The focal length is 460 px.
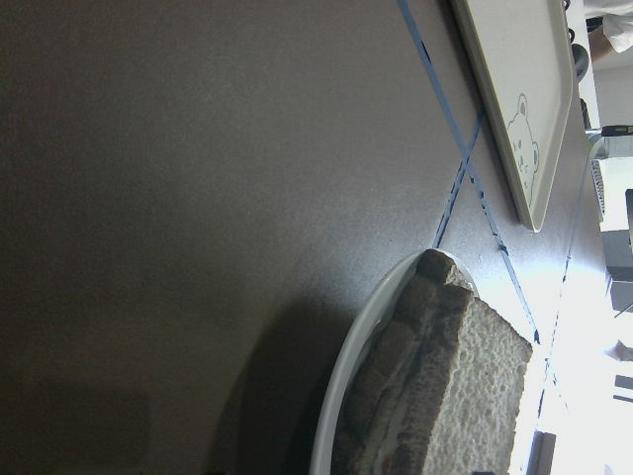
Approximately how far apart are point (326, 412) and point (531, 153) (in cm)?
43.3

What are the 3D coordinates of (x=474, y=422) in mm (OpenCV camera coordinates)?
(80, 93, 235)

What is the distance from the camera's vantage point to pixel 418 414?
0.688ft

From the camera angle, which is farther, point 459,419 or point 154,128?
point 459,419

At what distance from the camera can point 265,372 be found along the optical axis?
200mm

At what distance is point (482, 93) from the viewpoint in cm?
37.5

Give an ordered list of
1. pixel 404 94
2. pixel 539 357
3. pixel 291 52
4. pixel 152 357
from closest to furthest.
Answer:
pixel 152 357
pixel 291 52
pixel 404 94
pixel 539 357

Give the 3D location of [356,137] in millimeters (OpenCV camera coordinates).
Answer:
(21, -55, 246)

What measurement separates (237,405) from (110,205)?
0.10m

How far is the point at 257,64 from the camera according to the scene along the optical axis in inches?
7.47

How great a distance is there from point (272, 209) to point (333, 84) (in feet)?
0.25

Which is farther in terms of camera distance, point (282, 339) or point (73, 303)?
point (282, 339)

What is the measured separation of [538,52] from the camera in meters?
0.51

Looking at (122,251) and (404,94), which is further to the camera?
(404,94)

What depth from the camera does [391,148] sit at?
0.28 m

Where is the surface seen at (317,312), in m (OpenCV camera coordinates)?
(0.001, 0.035, 0.227)

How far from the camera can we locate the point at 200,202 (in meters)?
0.17

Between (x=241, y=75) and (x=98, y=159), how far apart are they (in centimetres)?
7.0

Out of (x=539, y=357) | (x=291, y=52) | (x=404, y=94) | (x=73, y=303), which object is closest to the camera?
(x=73, y=303)

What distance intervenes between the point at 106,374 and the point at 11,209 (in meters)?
0.06

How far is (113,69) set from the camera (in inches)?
5.64

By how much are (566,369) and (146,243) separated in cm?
74.0

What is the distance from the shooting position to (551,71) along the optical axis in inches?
22.19
